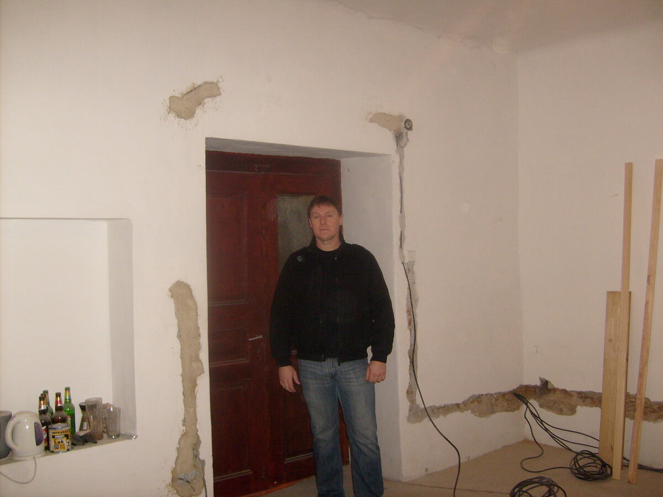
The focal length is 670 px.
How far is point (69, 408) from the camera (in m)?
3.445
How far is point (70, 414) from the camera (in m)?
3.445
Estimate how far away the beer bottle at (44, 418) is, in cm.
327.7
